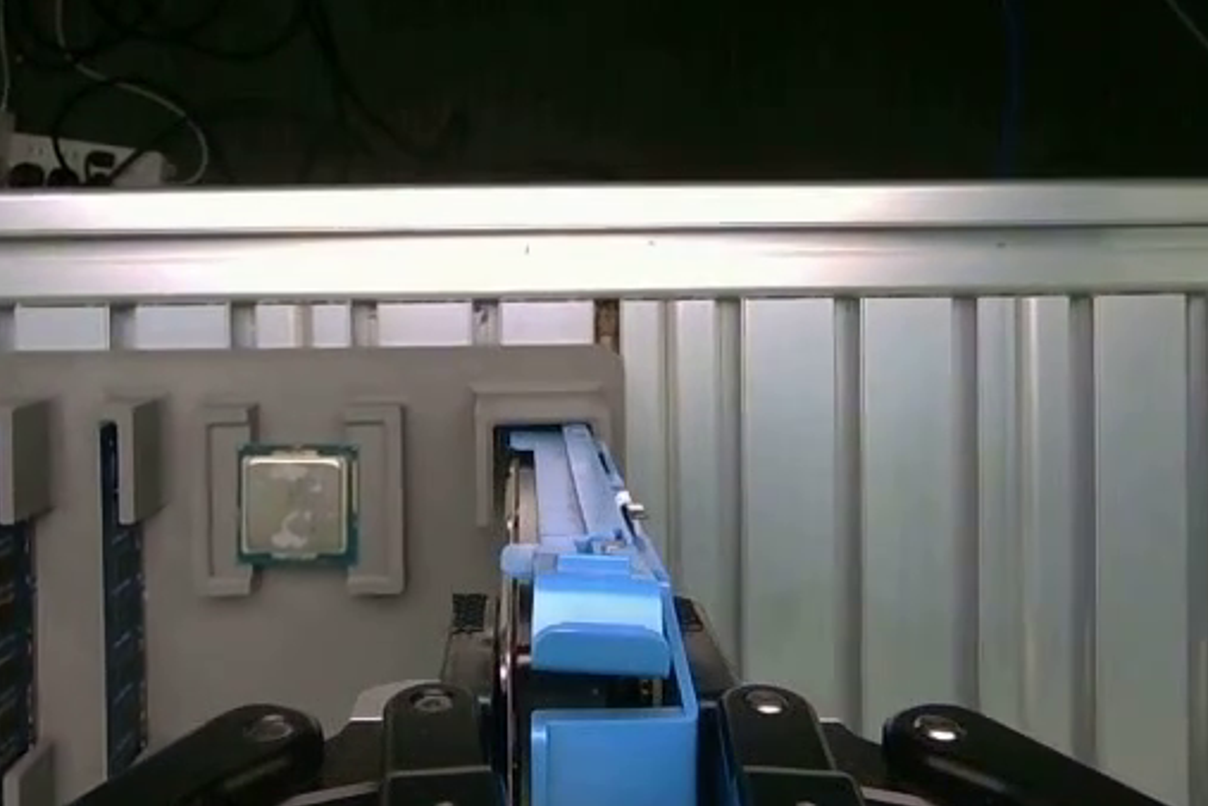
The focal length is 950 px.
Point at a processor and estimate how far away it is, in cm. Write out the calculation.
Pixel: (296, 506)
Edges: (239, 505), (356, 505)
Size in the image = 356 - 239 = 117 px
Real size ≈ 3.6 cm
Depth = focal length · real size / size in the image = 950 · 3.6 / 117 = 29.2 cm
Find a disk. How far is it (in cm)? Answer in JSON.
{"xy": [570, 487], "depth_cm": 20.2}
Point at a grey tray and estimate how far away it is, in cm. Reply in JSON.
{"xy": [413, 389], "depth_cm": 30.2}
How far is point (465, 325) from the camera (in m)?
0.311
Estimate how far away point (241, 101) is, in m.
1.149
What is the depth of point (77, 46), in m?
1.151
